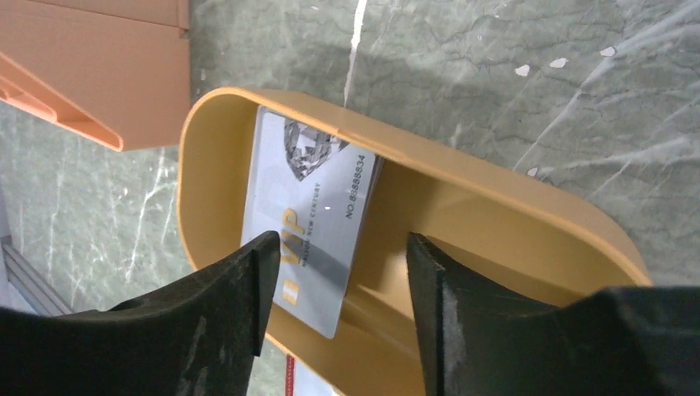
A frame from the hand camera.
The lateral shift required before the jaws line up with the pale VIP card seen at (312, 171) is 1 centimeter to the left.
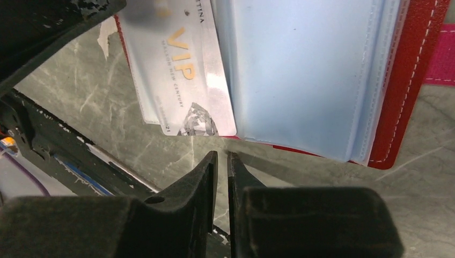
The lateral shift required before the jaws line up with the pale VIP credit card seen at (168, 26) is 3 centimeters to the left.
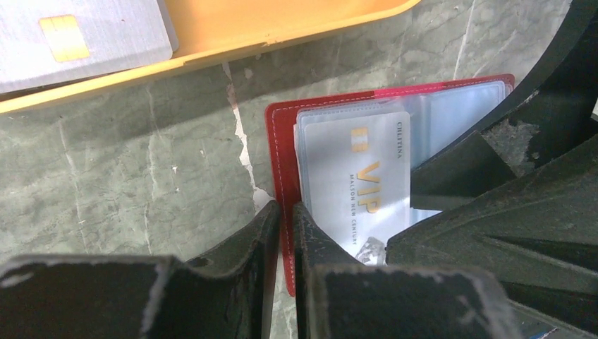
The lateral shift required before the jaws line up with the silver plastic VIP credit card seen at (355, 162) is 3 centimeters to the right.
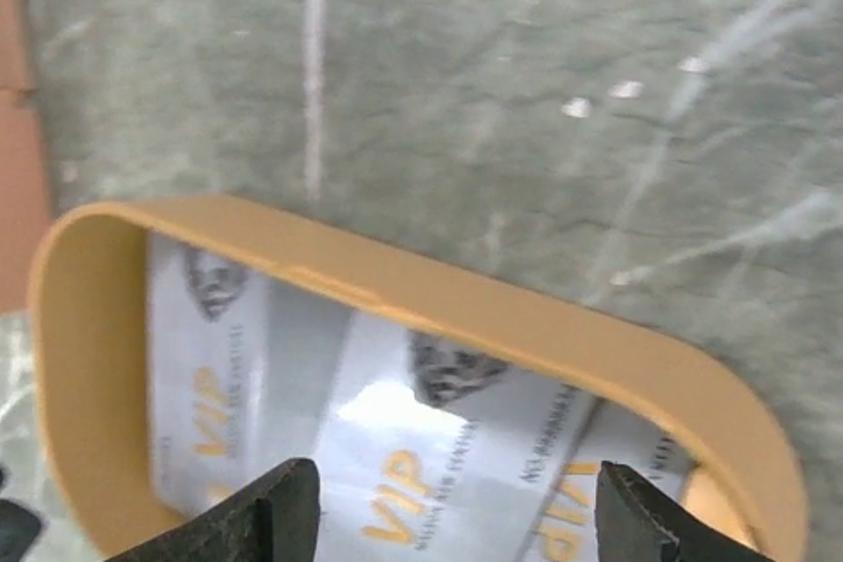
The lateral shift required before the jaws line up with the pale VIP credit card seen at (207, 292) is 6 centimeters to the left.
